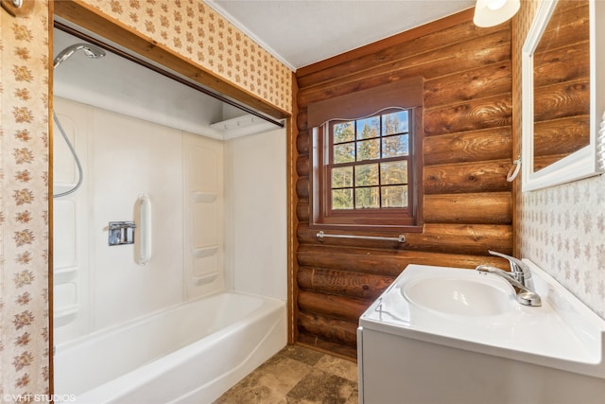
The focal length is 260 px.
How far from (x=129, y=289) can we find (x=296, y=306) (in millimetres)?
1359

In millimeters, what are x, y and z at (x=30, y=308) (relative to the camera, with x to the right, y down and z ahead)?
(-954, 375, 920)

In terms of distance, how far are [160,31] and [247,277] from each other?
2035 millimetres

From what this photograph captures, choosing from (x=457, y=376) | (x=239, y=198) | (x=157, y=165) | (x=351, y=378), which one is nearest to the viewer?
(x=457, y=376)

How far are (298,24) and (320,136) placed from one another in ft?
2.79

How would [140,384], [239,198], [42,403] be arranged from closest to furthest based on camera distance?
1. [42,403]
2. [140,384]
3. [239,198]

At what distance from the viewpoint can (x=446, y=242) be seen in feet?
5.69

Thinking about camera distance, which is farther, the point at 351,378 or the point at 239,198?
the point at 239,198

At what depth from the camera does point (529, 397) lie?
64 cm

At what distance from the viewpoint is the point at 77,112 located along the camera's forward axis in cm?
179

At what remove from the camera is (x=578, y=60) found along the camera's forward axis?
762mm

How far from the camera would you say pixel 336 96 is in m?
2.17

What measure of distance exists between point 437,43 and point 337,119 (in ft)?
2.72

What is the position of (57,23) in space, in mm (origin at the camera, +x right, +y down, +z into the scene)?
(-982, -715, 1050)

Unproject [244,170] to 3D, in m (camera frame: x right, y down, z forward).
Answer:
(-0.58, -0.31, 2.60)

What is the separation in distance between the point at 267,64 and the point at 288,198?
1.09 meters

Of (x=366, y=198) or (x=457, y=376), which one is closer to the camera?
(x=457, y=376)

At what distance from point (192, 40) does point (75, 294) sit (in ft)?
5.98

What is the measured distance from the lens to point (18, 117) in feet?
2.93

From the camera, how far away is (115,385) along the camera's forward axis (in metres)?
1.22

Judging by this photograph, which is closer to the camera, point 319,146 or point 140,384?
point 140,384

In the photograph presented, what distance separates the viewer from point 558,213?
908mm

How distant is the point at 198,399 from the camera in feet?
5.08
